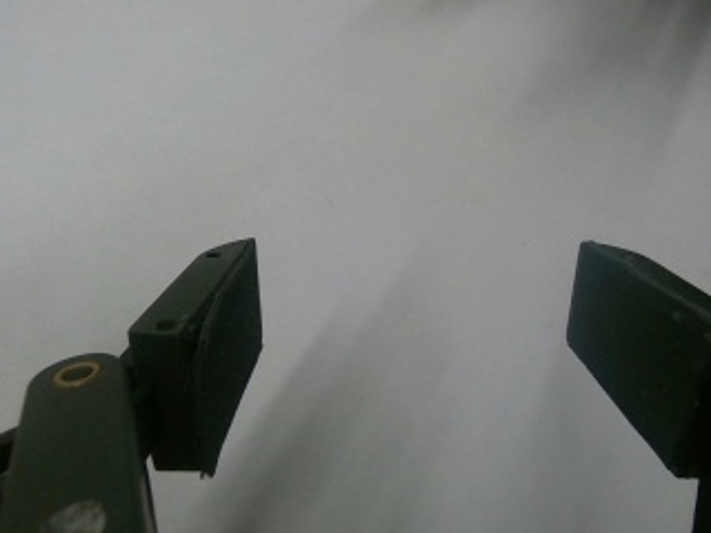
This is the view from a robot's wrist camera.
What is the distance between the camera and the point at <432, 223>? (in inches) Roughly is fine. Around 7 in.
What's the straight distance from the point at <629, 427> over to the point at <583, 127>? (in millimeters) Estimated: 125 mm.
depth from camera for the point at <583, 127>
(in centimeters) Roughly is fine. The camera is 20 cm from the point at <583, 127>.
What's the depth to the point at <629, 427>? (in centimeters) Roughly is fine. Roughly 13 cm.
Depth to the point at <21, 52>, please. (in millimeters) Approximately 187 mm.
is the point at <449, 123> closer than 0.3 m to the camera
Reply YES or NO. YES
